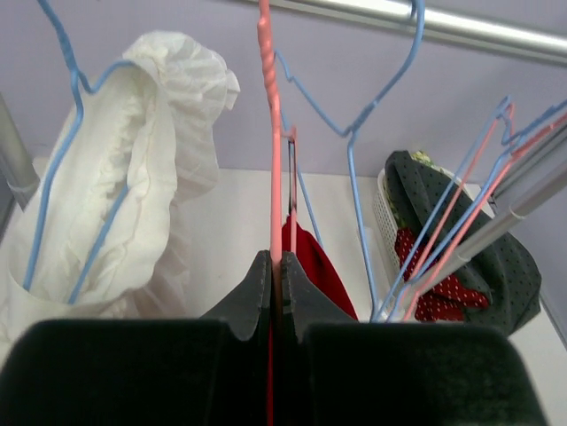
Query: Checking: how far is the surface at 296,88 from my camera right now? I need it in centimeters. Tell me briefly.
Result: Looks like 63.2 cm.
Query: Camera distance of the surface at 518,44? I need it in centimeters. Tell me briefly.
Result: Maybe 20.7 cm.
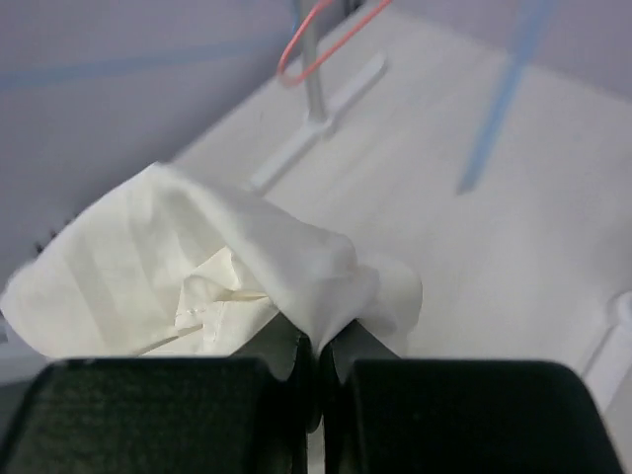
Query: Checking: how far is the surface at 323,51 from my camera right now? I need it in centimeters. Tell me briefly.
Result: Looks like 76.3 cm.
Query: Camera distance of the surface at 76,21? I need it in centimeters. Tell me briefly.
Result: Maybe 49.6 cm.
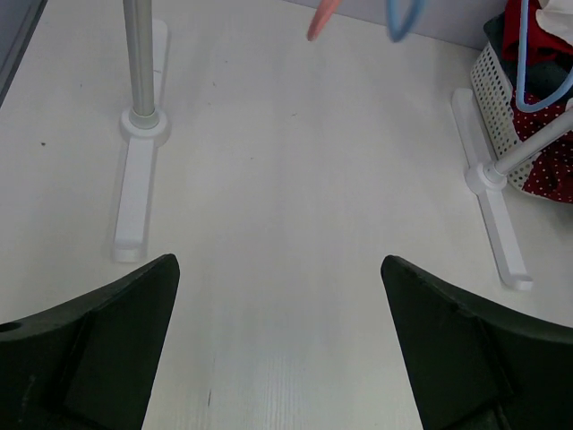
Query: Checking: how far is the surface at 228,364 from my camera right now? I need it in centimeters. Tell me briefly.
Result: Looks like 36.9 cm.
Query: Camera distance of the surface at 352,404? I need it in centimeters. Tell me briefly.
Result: Maybe 38.4 cm.
